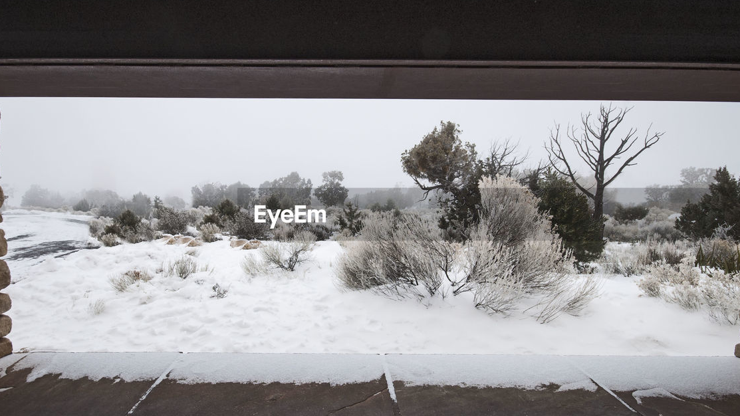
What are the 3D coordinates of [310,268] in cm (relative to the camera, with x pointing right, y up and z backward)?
(-80, -82, -525)

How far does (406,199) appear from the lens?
7815mm

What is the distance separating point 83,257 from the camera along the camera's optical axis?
553 centimetres

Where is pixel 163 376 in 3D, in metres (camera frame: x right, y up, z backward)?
(-0.91, -0.74, -1.68)

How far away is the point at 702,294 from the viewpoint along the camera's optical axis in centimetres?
376

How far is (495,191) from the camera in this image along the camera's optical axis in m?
4.55

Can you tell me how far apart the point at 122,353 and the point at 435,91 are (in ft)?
6.58

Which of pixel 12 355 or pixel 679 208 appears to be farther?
pixel 679 208

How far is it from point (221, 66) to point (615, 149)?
5814 mm

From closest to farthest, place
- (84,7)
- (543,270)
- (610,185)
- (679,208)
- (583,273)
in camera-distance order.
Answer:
(84,7) < (543,270) < (583,273) < (610,185) < (679,208)

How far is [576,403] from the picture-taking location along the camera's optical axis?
4.97 feet

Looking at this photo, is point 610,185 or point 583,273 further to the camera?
point 610,185

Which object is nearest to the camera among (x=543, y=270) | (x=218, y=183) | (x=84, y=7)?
(x=84, y=7)

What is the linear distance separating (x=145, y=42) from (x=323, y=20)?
0.62 m

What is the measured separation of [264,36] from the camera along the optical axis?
4.43 ft

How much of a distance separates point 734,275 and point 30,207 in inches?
431

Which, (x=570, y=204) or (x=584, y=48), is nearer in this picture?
(x=584, y=48)

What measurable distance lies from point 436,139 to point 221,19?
19.2ft

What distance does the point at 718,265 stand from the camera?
15.3 feet

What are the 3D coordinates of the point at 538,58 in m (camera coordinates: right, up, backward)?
(0.58, 0.52, -1.36)

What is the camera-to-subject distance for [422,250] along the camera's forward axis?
392 cm

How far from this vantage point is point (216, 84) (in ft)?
5.35

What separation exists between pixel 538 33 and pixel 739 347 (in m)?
2.03
